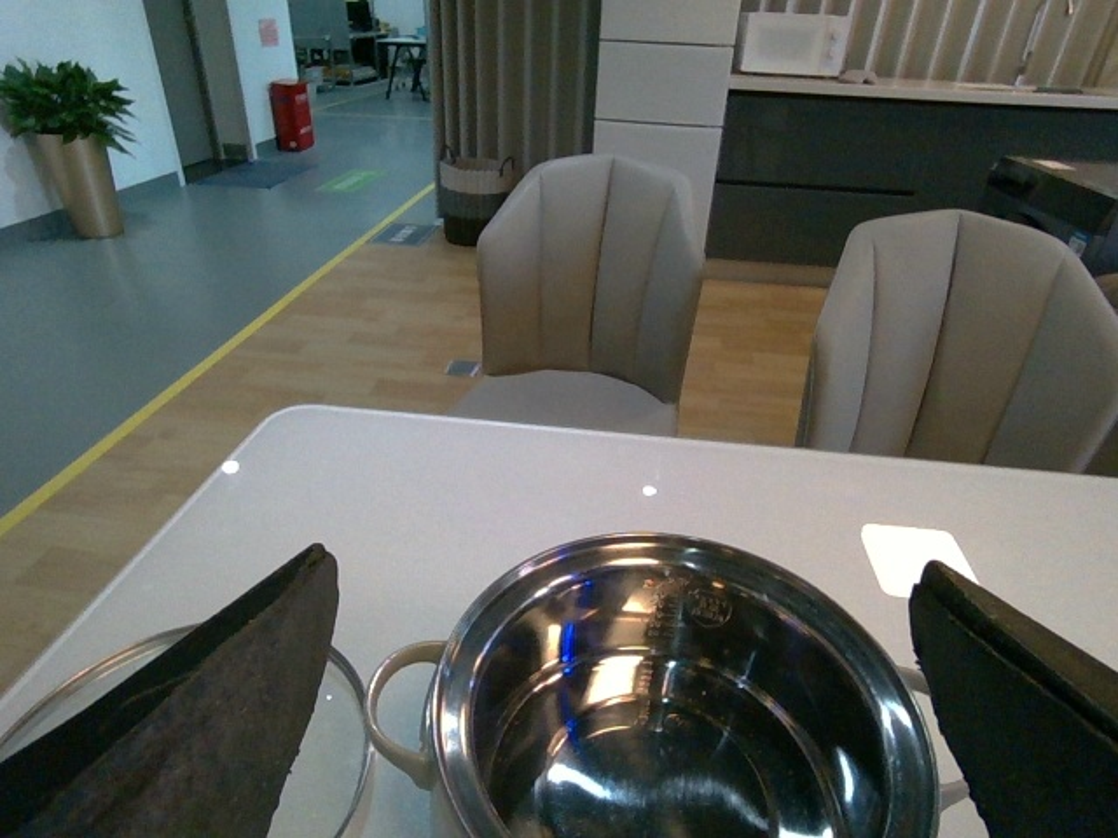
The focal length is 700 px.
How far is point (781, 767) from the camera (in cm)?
39.5
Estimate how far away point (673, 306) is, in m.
1.386
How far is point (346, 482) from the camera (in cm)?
72.7
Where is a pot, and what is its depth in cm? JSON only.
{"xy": [638, 685], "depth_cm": 43.5}
